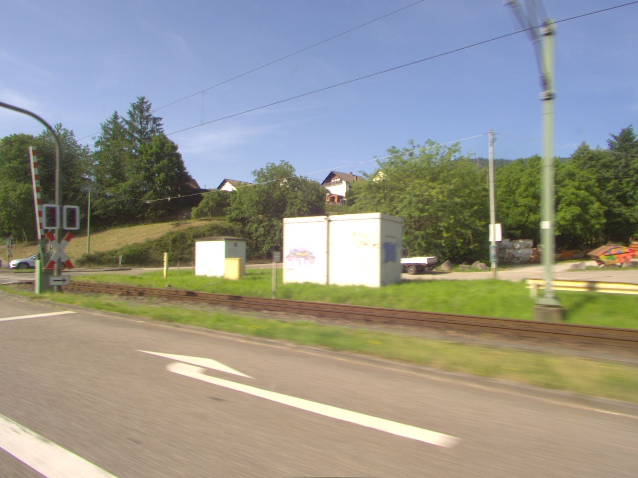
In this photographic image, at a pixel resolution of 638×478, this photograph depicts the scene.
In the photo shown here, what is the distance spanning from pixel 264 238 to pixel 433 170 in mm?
28814

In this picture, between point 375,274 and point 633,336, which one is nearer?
point 633,336

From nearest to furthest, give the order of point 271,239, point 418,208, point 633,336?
point 633,336, point 418,208, point 271,239

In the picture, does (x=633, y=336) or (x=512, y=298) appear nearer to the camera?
(x=633, y=336)

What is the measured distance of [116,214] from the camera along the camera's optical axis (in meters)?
64.9

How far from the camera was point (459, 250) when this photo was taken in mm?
42098

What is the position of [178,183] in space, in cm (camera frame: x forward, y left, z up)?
(6639, 2354, 899)

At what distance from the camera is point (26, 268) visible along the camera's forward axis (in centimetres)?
3112

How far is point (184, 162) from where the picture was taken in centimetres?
6607

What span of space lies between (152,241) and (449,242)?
35928mm

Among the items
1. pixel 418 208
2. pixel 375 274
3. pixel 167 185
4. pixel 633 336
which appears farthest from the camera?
pixel 167 185

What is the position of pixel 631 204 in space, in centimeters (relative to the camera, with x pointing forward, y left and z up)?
(5898, -4801, 518)

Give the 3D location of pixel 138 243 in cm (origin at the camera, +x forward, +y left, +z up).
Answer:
(4910, 2233, -62)

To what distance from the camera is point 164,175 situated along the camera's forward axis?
62.8 metres

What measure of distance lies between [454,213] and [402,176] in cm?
810

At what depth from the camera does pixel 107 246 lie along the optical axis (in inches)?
1950

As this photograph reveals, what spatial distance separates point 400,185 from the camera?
39.9 m

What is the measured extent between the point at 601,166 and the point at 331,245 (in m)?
61.3

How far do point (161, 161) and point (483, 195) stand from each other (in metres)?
49.2

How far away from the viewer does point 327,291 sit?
15526 millimetres

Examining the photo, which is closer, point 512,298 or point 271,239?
point 512,298

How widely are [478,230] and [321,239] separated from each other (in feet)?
95.4

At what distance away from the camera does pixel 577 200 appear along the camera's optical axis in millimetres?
49114
